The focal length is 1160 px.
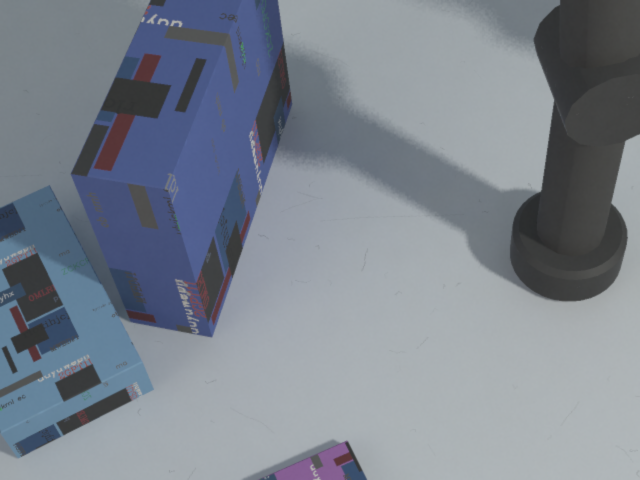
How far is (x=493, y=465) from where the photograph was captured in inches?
28.02

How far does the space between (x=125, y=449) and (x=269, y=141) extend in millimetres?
245

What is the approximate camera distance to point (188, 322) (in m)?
0.77

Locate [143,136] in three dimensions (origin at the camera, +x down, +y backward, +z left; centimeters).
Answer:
(-5.9, -66.3, 10.1)

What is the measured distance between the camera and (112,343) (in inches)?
28.95

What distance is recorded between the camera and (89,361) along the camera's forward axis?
2.392ft

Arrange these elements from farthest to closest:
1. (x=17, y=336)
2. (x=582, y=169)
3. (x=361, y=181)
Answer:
1. (x=361, y=181)
2. (x=17, y=336)
3. (x=582, y=169)

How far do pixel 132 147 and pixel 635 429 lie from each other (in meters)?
0.35

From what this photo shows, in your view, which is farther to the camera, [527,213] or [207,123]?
[527,213]

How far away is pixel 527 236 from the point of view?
0.76m

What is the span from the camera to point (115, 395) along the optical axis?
0.74 metres

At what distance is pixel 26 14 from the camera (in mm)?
966

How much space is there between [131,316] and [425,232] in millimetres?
211

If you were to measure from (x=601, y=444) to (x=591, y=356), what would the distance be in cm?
6.1

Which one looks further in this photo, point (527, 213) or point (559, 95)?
point (527, 213)

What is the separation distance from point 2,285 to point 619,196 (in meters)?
0.43

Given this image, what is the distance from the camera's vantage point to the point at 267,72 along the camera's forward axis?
80.3 cm

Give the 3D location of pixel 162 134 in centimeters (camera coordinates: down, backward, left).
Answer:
(-6.0, -66.3, 9.0)

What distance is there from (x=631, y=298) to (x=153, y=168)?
1.095 feet

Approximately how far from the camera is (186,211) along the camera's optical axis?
0.68 metres

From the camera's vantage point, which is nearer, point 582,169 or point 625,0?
point 625,0

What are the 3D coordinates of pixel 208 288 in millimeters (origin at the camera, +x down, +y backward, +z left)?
(31, -749, 72)

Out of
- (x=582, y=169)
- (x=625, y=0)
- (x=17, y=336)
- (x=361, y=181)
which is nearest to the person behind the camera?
(x=625, y=0)
